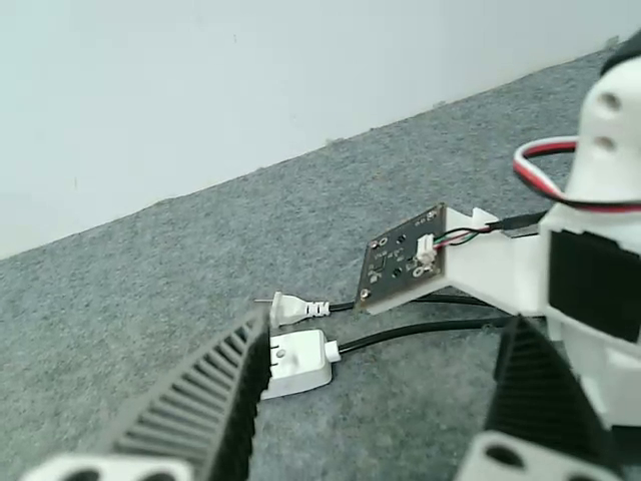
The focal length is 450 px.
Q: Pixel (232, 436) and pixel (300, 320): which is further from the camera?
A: Pixel (300, 320).
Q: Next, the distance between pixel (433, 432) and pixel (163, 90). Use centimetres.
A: Approximately 36.5 centimetres.
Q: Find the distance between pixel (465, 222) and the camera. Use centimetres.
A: Approximately 20.8 centimetres.
